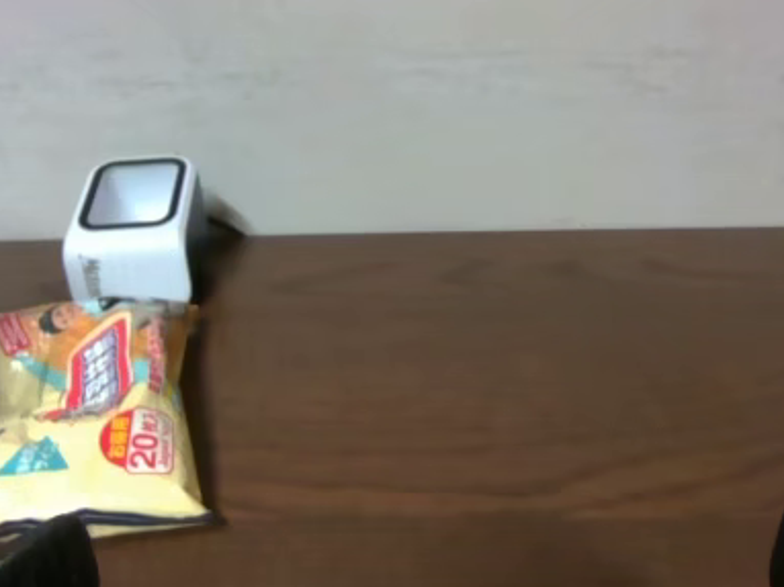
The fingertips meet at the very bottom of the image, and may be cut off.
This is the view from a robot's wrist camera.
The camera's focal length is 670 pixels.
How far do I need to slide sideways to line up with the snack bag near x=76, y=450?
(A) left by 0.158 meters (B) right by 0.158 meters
A
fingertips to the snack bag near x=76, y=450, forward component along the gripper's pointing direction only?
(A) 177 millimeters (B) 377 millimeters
A
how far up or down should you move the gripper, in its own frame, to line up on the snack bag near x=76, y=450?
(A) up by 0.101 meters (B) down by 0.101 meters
B
